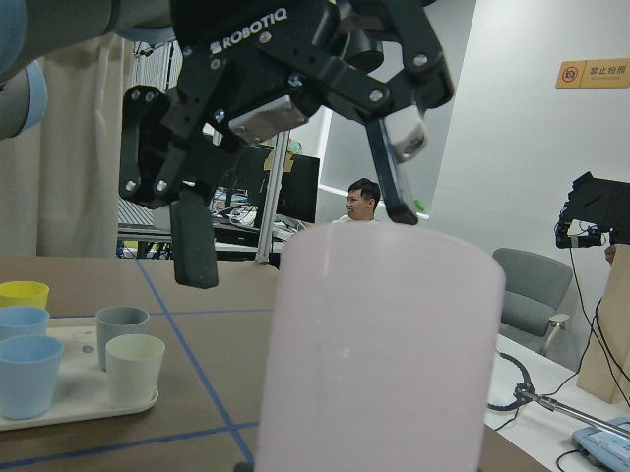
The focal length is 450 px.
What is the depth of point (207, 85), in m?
0.219
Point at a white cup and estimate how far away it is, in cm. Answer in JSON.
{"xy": [134, 356], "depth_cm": 64.5}
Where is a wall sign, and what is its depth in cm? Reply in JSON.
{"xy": [600, 73], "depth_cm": 245.0}
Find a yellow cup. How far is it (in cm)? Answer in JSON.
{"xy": [16, 294], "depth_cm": 75.0}
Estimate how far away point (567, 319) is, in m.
2.323
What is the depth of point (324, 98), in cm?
19.1
